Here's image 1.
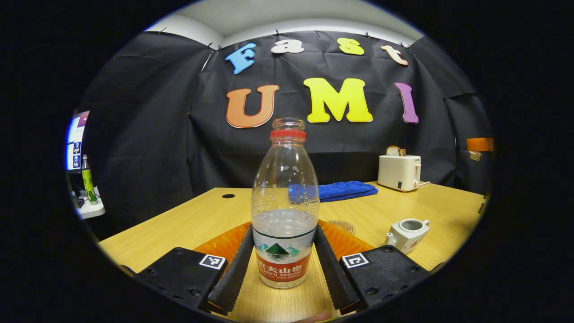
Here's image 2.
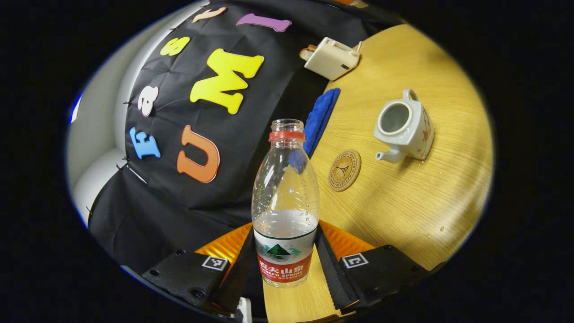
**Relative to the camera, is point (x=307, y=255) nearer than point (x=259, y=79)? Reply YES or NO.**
YES.

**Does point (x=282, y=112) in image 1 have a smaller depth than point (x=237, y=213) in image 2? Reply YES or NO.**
YES.

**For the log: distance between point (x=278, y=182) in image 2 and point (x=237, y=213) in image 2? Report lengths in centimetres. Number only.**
76.4

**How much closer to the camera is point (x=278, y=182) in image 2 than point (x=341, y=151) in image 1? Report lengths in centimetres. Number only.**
50.7

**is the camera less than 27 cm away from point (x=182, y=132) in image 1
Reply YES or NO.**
NO.

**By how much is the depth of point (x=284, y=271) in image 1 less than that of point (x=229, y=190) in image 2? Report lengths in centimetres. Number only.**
57.7

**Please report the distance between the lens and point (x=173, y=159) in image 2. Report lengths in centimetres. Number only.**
62.3

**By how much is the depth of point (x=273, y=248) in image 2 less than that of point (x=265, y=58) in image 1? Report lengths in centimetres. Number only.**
56.6

